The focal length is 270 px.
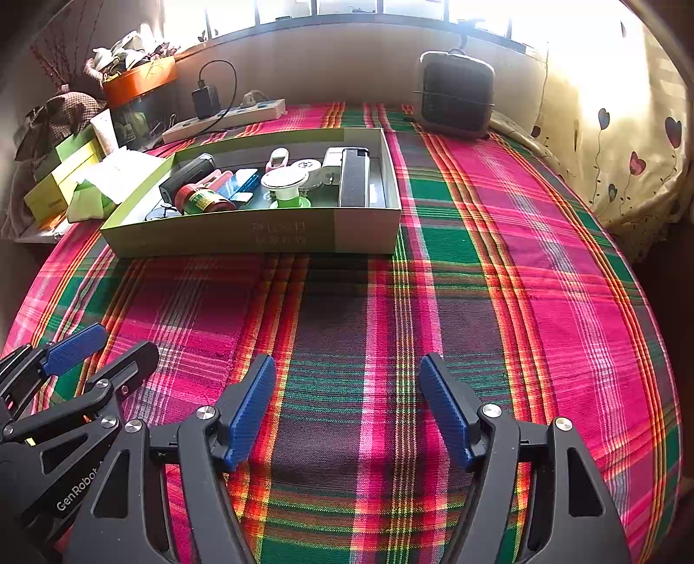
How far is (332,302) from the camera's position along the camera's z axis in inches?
5.85

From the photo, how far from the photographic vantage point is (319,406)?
0.113 m

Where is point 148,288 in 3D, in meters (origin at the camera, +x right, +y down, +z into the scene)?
(-0.146, -0.002, 0.158)

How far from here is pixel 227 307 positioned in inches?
5.81

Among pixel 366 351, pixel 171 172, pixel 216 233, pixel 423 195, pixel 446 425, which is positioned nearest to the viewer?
pixel 446 425

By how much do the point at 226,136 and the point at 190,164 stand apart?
0.187m

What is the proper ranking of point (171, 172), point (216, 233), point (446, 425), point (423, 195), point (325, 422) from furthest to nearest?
point (171, 172)
point (423, 195)
point (216, 233)
point (325, 422)
point (446, 425)

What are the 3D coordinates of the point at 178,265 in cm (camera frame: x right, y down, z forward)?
(-12.4, -1.9, 17.1)

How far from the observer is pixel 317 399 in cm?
11.5

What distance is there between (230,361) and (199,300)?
0.167 feet

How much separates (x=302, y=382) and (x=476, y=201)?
0.693 feet

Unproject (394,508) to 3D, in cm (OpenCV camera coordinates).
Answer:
(2.1, 9.1, 8.3)

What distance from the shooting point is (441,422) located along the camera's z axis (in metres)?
0.084

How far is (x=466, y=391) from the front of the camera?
0.267 ft

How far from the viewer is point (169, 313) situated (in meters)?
0.145

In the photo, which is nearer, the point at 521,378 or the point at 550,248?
the point at 521,378

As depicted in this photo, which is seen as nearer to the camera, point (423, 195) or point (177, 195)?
point (177, 195)

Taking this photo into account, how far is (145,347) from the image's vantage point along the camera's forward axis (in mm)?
114

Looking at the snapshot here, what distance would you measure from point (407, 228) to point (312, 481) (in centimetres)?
16.9

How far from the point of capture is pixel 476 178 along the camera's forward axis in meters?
0.243

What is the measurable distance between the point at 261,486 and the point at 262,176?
0.833 ft

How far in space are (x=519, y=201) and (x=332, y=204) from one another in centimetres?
19.3
